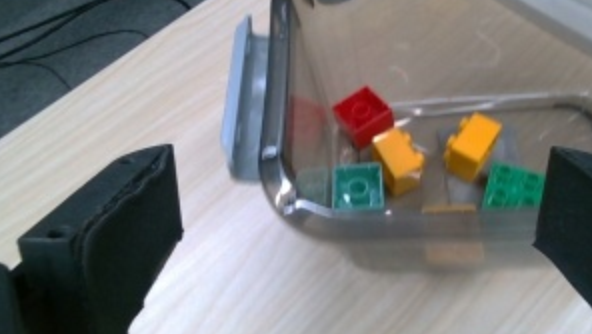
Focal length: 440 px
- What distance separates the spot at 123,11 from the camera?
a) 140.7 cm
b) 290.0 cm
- a
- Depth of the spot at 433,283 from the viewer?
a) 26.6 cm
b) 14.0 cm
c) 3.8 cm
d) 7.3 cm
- a
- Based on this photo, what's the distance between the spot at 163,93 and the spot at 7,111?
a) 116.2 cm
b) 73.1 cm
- a
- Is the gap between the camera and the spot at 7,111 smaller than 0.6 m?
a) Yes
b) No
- b
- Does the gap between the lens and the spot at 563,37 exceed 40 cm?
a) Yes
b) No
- b
